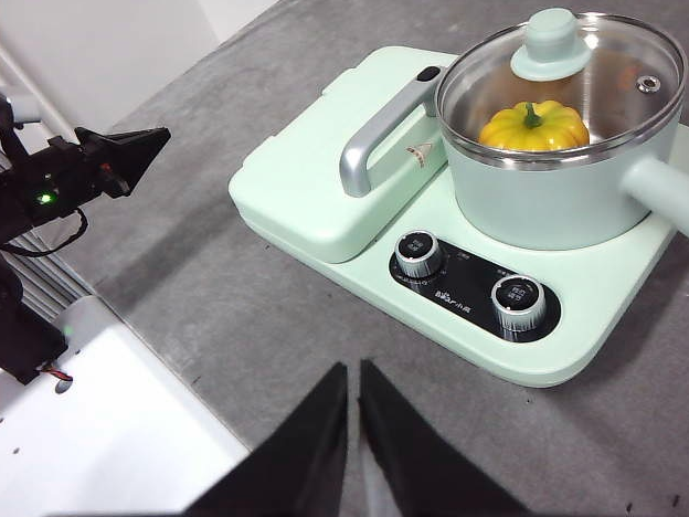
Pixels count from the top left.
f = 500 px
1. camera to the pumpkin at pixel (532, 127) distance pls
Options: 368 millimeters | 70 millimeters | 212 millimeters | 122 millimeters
368 millimeters
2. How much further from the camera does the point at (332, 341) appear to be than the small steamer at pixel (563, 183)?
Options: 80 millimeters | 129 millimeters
129 millimeters
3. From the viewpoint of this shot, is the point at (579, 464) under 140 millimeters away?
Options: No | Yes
No
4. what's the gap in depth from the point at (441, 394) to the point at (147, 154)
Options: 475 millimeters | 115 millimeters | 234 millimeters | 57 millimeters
115 millimeters
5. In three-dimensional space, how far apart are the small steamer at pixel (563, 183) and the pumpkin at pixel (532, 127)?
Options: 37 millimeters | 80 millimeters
80 millimeters
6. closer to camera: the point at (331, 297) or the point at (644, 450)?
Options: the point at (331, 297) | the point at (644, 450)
the point at (644, 450)
